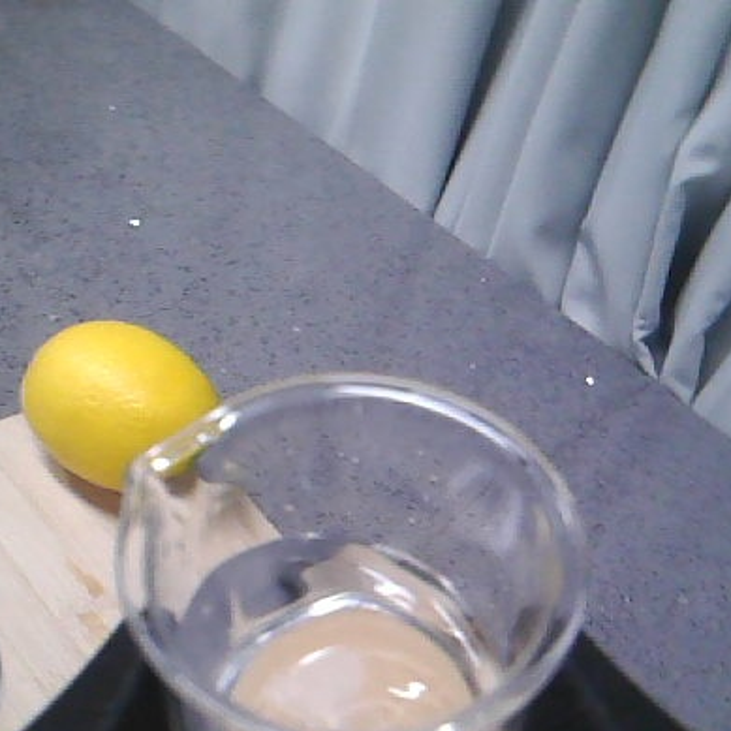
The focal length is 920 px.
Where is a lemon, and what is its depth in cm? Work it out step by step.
Location: (111, 386)
Endpoints: (47, 448), (168, 340)
Apparent size = sqrt((168 - 47)^2 + (448 - 340)^2) = 162 px
True size ≈ 6.2 cm
Distance from the camera = focal length * true size / apparent size = 920 * 6.2 / 162 = 35.2 cm
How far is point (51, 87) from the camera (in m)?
0.653
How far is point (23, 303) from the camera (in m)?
0.478
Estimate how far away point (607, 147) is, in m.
0.596
